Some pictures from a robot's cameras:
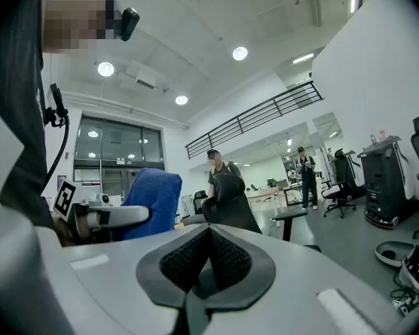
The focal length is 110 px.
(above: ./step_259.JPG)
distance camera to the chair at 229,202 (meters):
0.72
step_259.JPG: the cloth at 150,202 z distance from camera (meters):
0.16
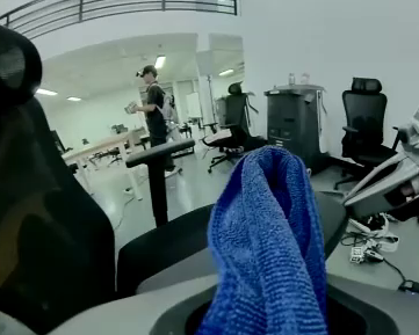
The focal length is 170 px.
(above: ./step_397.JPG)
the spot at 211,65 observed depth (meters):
2.76
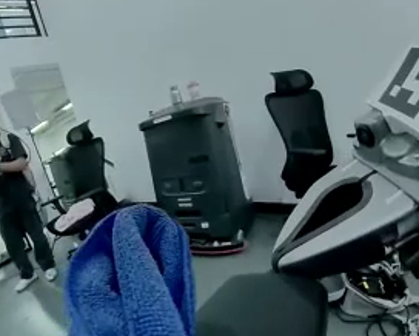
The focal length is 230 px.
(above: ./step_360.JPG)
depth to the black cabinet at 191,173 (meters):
1.60
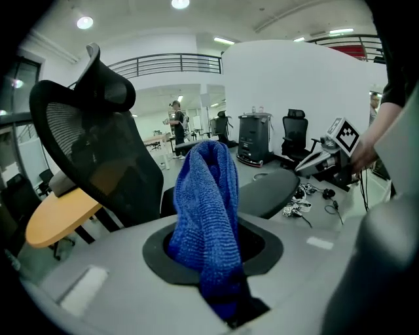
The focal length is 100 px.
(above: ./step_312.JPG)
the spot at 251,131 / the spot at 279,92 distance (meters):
1.14
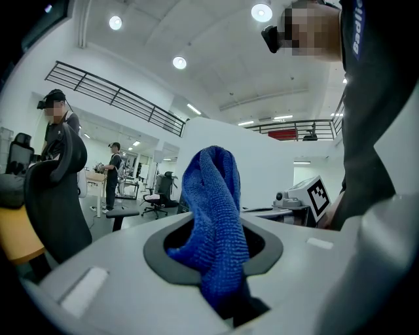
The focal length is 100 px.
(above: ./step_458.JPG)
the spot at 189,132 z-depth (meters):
4.04
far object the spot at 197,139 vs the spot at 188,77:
spot at 188,77
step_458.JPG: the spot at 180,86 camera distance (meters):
4.07
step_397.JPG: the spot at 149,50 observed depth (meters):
3.86
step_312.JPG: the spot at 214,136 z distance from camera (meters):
2.42
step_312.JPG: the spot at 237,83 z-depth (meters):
2.57
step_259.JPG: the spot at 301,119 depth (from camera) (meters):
2.83
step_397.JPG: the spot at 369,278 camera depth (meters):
0.59
